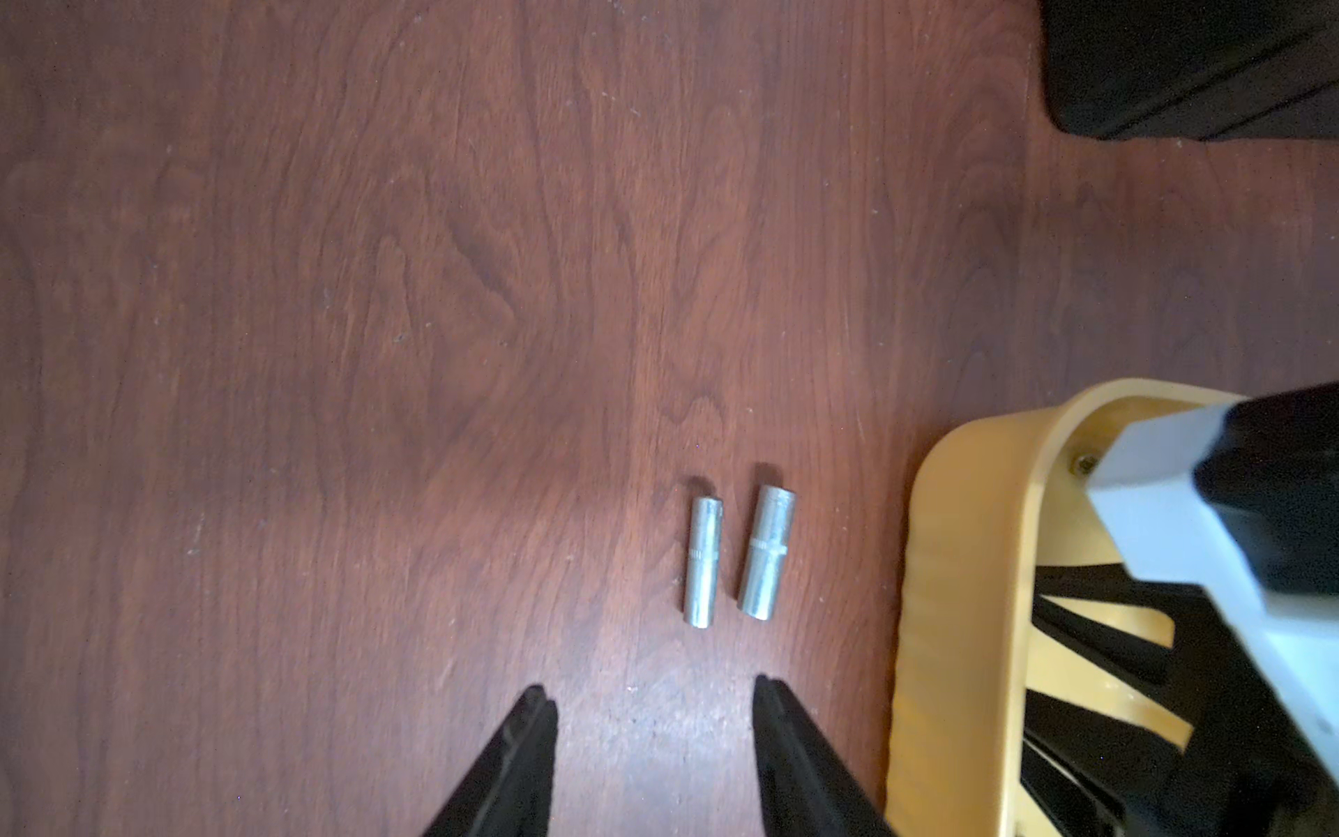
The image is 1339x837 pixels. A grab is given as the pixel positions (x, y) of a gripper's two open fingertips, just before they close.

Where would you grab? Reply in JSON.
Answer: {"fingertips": [[686, 649], [713, 469]]}

